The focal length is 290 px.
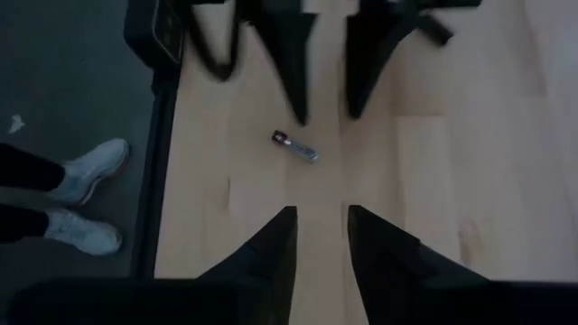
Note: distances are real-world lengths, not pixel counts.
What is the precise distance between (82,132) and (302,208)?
1347 millimetres

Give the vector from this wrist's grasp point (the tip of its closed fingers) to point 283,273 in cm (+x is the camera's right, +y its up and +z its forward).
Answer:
(-1.2, -0.7, -4.1)

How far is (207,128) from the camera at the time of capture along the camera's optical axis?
0.859 feet

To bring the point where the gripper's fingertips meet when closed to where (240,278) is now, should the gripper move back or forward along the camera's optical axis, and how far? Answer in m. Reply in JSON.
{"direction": "back", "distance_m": 0.052}

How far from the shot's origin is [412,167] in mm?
245

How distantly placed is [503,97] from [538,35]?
7.7 centimetres

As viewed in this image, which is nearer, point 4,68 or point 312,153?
point 312,153

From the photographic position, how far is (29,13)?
1401mm

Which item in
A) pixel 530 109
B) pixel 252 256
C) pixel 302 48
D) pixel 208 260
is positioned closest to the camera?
pixel 252 256

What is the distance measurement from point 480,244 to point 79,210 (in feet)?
4.42

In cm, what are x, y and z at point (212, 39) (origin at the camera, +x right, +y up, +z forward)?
(-7.7, 12.2, 28.6)

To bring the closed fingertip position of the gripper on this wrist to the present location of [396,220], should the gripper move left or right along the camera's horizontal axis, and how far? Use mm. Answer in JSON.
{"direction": "right", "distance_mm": 74}

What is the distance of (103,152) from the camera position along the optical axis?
1.14 metres

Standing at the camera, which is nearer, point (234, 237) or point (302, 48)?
point (302, 48)

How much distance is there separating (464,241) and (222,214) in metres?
0.19

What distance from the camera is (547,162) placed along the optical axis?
0.24 meters

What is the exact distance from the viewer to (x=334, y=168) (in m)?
0.25

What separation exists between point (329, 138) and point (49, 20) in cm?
177.0

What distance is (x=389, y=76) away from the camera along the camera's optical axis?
0.27m

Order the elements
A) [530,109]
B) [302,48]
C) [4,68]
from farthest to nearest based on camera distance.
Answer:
1. [4,68]
2. [530,109]
3. [302,48]

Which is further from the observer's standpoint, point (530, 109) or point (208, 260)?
point (530, 109)

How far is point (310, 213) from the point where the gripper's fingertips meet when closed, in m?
0.13

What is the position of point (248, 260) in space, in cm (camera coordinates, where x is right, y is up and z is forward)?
(-0.9, -2.1, 6.5)

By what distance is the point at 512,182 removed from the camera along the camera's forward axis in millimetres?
239

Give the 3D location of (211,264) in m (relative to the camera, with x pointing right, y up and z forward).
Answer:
(-0.063, -0.079, 0.232)

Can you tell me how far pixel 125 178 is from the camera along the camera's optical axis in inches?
46.34

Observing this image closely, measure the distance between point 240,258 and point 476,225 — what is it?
0.755 feet
